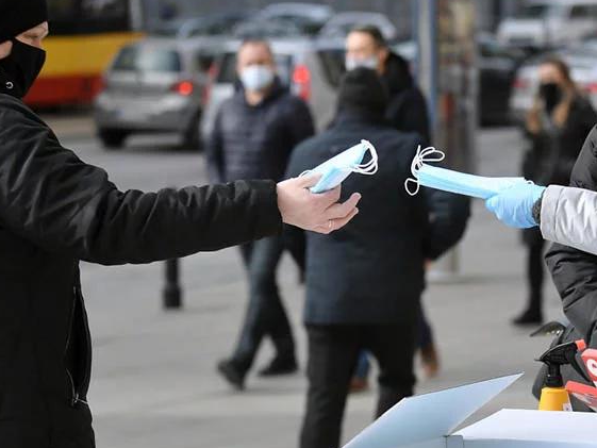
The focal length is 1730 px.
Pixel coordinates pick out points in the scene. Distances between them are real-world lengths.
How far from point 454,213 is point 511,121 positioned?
22.0 meters

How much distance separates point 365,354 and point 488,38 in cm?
2170

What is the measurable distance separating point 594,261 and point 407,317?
2523 millimetres

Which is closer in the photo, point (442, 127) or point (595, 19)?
point (442, 127)

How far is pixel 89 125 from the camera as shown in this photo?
93.1 feet

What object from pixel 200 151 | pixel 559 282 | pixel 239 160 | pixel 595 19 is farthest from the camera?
pixel 595 19

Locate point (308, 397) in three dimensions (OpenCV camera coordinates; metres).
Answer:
(0.04, 0.64, 6.33)

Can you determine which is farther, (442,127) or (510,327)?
(442,127)

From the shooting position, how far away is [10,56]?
11.2ft

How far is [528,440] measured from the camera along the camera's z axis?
313cm

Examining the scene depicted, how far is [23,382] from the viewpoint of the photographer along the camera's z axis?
323 cm

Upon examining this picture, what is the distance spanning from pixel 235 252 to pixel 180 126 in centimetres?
945

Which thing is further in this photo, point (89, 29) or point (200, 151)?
point (89, 29)

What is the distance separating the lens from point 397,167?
263 inches

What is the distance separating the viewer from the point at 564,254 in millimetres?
4217

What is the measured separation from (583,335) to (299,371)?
5886 millimetres

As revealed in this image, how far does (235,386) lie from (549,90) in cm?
282

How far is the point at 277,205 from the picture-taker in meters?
3.24

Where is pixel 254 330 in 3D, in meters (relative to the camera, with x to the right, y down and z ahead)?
(-0.23, 0.57, 9.28)

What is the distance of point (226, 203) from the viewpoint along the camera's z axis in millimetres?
3206

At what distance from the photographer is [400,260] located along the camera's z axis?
6.66m

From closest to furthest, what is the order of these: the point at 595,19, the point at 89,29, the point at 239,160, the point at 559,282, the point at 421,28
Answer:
the point at 559,282, the point at 239,160, the point at 421,28, the point at 89,29, the point at 595,19

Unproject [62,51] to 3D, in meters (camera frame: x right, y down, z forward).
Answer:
(-3.88, -2.84, 28.81)
